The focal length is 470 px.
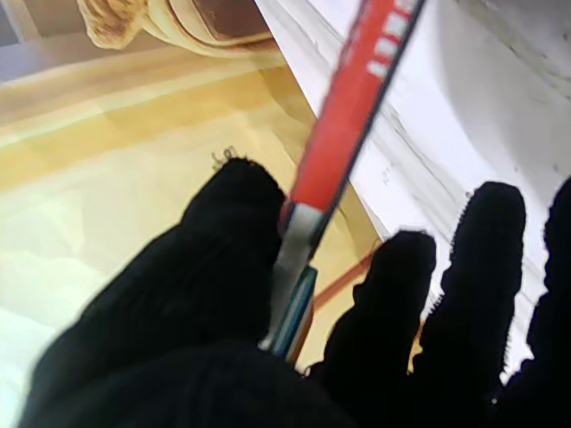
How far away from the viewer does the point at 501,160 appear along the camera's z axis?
0.672 ft

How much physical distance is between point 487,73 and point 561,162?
5.0cm

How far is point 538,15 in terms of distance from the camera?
0.15 meters

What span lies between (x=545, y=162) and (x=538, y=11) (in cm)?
6.0

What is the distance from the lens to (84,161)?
1.556 ft

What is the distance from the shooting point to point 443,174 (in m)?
0.25

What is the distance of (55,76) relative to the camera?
491 millimetres

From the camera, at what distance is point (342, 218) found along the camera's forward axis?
48.4cm

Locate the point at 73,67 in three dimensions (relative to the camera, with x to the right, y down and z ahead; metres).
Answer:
(-0.194, -0.138, 0.497)

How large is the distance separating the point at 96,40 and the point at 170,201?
179 mm

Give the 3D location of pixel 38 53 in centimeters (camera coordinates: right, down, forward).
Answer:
(-22.5, -15.1, 49.9)

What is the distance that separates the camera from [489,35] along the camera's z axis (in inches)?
7.08

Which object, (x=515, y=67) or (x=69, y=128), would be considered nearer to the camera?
(x=515, y=67)

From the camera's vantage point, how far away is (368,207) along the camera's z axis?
1.227ft

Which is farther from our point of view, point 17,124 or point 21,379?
point 17,124

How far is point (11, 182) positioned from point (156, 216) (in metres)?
0.12

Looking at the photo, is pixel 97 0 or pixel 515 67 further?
pixel 97 0

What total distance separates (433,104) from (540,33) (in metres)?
0.08

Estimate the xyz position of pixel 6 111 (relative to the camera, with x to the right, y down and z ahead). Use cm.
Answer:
(-23.9, -9.0, 47.4)

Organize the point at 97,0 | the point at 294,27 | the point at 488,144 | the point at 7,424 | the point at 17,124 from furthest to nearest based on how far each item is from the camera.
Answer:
the point at 97,0 > the point at 17,124 > the point at 7,424 > the point at 294,27 > the point at 488,144

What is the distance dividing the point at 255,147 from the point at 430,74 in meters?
0.29

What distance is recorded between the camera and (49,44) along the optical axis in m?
0.50

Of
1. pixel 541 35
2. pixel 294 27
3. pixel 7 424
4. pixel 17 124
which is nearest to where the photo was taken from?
pixel 541 35
